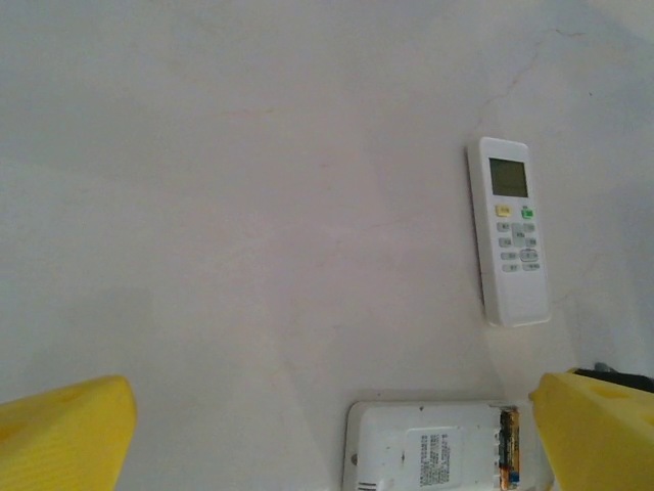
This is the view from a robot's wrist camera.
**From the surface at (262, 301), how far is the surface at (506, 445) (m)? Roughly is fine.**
Estimated: 0.18 m.

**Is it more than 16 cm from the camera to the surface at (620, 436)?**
no

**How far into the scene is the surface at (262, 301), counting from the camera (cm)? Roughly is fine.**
I'd say 20 cm.

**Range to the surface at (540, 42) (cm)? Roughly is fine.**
The surface at (540, 42) sits about 35 cm away.

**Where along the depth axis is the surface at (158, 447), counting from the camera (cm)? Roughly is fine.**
The camera is 17 cm from the surface at (158, 447).

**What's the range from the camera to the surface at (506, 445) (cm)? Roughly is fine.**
25 cm from the camera.

